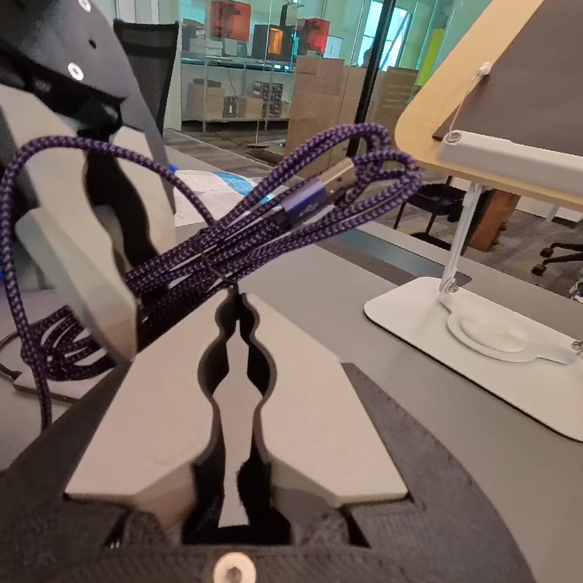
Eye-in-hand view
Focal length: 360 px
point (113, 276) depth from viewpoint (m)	0.121
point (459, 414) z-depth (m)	0.307
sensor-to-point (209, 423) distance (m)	0.072
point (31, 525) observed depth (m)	0.049
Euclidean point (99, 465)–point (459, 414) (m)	0.308
